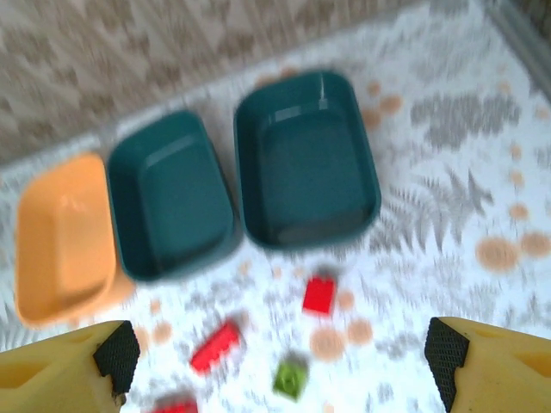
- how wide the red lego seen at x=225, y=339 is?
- About 26 mm
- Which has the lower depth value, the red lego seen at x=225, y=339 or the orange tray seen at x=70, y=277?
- The red lego
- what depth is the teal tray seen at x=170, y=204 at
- About 516 mm
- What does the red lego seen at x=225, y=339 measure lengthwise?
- About 68 mm
